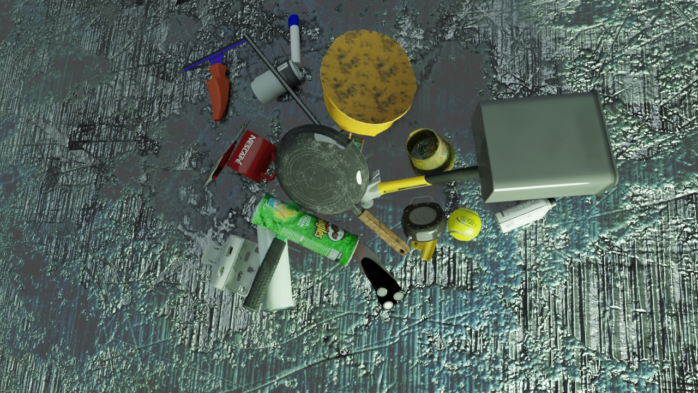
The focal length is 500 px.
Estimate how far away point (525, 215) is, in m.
0.962
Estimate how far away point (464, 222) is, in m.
0.968
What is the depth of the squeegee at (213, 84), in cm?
127.0
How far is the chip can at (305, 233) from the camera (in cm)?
104.3
